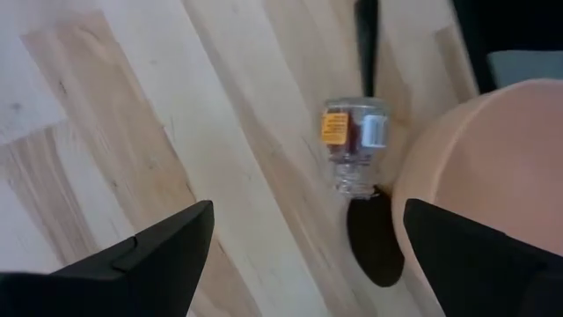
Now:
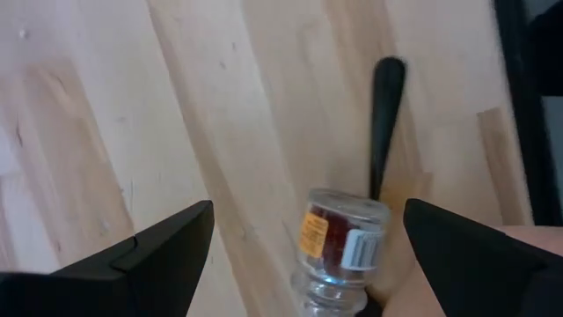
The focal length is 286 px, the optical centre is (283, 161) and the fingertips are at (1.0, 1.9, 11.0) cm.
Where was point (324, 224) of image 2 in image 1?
[343, 116]
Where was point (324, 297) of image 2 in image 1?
[351, 173]
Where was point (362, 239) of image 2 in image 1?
[375, 122]
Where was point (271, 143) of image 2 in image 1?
[283, 70]
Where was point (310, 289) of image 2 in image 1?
[338, 172]
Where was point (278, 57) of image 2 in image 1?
out of view
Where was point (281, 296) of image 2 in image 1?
[309, 198]
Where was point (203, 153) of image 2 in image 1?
[229, 87]
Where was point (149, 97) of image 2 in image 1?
[176, 40]
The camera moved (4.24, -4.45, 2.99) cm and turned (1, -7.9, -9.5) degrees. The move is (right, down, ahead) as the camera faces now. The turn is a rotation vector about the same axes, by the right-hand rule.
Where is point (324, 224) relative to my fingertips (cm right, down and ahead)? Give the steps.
In image 1: (343, 116)
Lens distortion: small
Without the rotation = (343, 116) rotated by (-1, 7.9, 9.5) degrees = (392, 134)
Disparity in y = 134 − 224 = -90 px
Pixels from centre = 134 − 161 = -27 px
Depth = (focal length × move down − pixels from centre × move ahead) / disparity = (286 × (-4.45) − (-27) × 2.99) / (-90) = (-1272.7 − (-80.73)) / (-90) = -1191.97 / (-90) = 13.2 cm
Right of the camera = (x − centre x) × depth / focal length = (324 − 283) × 13.2 / 286 = 1.9 cm
Down from the camera = (y − centre y) × depth / focal length = (224 − 161) × 13.2 / 286 = 2.9 cm
Offset = (right, down, depth) − fingertips = (1.9, 2.9, 13.2) − (1.0, 1.9, 11.0) = (0.9, 1.0, 2.2) cm
Would closing now pinch that exact spot? no
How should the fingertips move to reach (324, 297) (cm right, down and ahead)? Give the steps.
In image 1: (351, 173)
Lens distortion: small
Without the rotation = (351, 173) rotated by (-1, 7.9, 9.5) degrees = (391, 194)
Disparity in y = 194 − 297 = -103 px
Pixels from centre = 194 − 161 = 33 px
Depth = (focal length × move down − pixels from centre × move ahead) / disparity = (286 × (-4.45) − 33 × 2.99) / (-103) = (-1272.7 − 98.67) / (-103) = -1371.37 / (-103) = 13.3 cm
Right of the camera = (x − centre x) × depth / focal length = (324 − 283) × 13.3 / 286 = 1.9 cm
Down from the camera = (y − centre y) × depth / focal length = (297 − 161) × 13.3 / 286 = 6.3 cm
Offset = (right, down, depth) − fingertips = (1.9, 6.3, 13.3) − (1.0, 1.9, 11.0) = (0.9, 4.4, 2.3) cm
Would closing now pinch that exact spot? no
